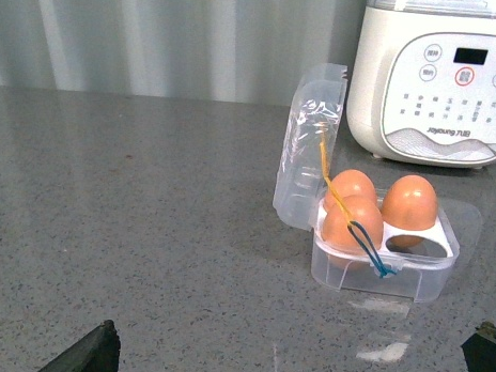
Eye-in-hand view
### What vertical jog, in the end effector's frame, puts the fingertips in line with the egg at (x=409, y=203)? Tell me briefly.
Move the gripper 5.9 centimeters down.

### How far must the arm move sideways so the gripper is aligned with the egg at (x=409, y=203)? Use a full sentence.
The left/right displacement of the egg at (x=409, y=203) relative to the tool tip is 10.7 centimeters to the right.

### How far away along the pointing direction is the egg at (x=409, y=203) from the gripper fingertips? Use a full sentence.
Ignoring sideways offset, the egg at (x=409, y=203) is ahead of the fingertips along the gripper's pointing direction by 21.1 centimeters.

